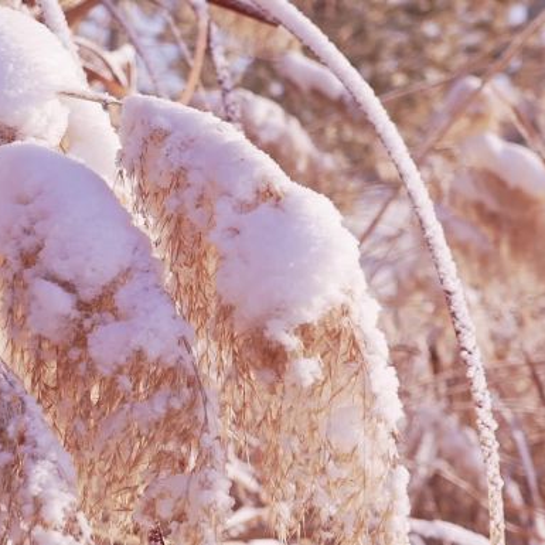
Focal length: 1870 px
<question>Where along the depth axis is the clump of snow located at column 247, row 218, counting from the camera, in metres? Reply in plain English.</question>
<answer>0.81 m.</answer>
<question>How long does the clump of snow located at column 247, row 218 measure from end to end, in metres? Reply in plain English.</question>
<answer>I'd put the clump of snow located at column 247, row 218 at 0.12 m.</answer>
